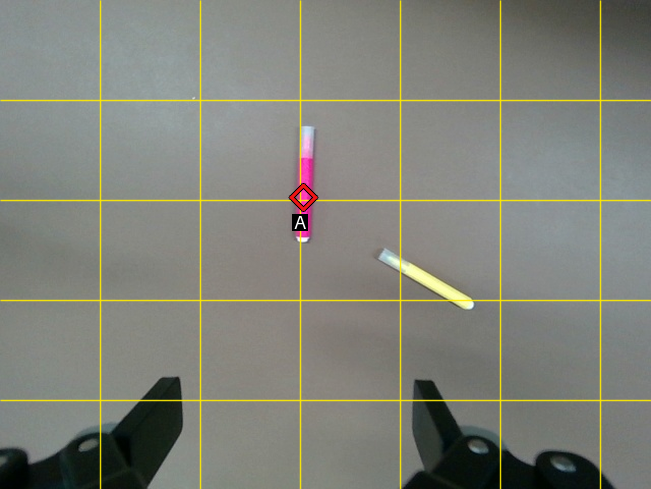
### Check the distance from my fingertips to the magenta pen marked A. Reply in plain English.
Distance from the fingertips to the magenta pen marked A: 32.0 cm.

